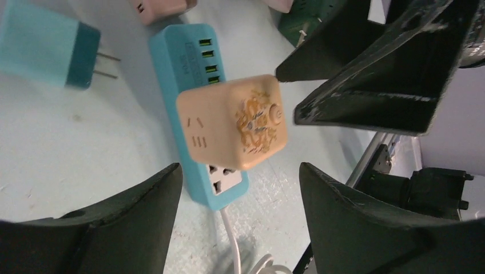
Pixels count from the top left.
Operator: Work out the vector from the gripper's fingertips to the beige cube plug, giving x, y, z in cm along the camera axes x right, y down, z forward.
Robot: (-0.5, -3.0, -0.2)
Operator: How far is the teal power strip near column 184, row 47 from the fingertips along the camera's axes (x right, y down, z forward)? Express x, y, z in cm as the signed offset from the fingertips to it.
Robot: (-4.4, -8.8, 4.1)
